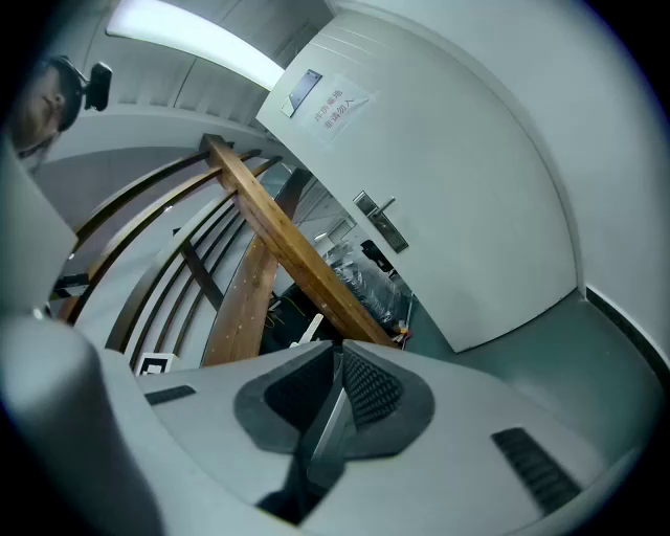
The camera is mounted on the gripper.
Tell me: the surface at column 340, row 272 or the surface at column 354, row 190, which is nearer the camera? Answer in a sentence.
It looks like the surface at column 354, row 190 is nearer.
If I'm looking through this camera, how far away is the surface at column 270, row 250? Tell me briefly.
About 35.0 inches from the camera.
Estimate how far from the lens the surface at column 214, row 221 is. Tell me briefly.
About 80.8 inches.
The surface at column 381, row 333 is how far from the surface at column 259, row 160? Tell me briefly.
79.0 inches or so.
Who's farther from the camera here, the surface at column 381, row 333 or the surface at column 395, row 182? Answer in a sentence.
The surface at column 381, row 333 is further away.
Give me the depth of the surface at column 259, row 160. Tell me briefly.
Somewhere near 56.5 inches.
